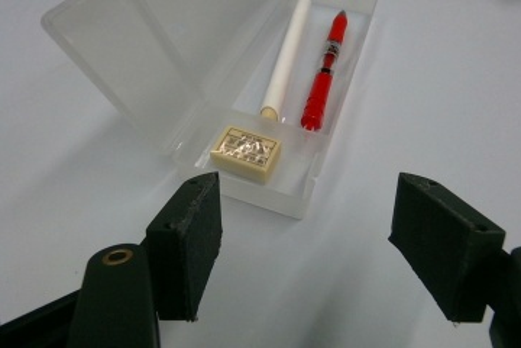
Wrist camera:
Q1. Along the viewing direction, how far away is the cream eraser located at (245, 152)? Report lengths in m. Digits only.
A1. 0.167

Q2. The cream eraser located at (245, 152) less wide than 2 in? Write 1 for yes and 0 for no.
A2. 1

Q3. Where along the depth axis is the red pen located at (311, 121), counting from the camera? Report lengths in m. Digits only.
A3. 0.181

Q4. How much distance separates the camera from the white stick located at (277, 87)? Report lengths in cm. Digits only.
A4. 20.0

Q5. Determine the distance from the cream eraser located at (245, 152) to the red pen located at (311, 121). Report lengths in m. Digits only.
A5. 0.044

